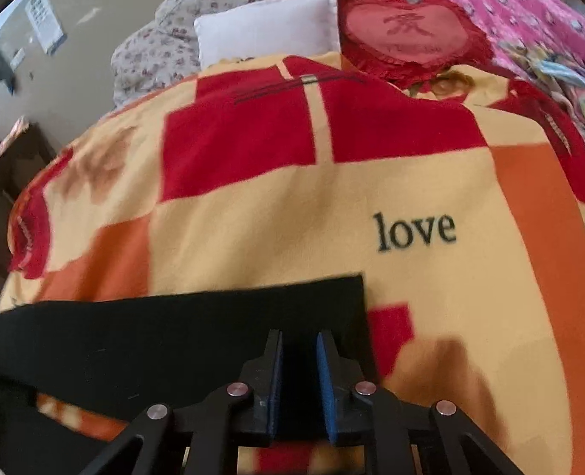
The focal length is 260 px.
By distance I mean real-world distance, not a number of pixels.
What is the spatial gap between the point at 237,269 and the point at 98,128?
16.81 inches

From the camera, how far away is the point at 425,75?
47.4cm

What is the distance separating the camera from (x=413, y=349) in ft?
0.378

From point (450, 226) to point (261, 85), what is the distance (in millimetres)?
188

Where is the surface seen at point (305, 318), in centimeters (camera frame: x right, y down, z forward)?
(0.7, 4.0, 12.6)

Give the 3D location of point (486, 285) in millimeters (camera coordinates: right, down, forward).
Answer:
(114, 24, 122)

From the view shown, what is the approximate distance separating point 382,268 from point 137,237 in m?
0.178

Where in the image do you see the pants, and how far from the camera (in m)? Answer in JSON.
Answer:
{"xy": [165, 336], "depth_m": 0.132}

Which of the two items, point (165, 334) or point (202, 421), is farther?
point (165, 334)

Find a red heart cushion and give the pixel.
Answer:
[412, 31]

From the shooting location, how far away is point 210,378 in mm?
117

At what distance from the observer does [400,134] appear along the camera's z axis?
0.563 ft

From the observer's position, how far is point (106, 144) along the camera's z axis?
23.0 cm

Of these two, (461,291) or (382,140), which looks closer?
(461,291)

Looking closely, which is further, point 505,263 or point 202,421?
point 505,263

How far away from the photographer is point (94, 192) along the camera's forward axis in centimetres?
22.4

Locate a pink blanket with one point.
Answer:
(548, 35)

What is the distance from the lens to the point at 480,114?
0.161 metres

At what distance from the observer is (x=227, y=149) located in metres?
0.185

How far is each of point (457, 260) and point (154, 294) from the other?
0.648ft

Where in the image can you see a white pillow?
(267, 31)
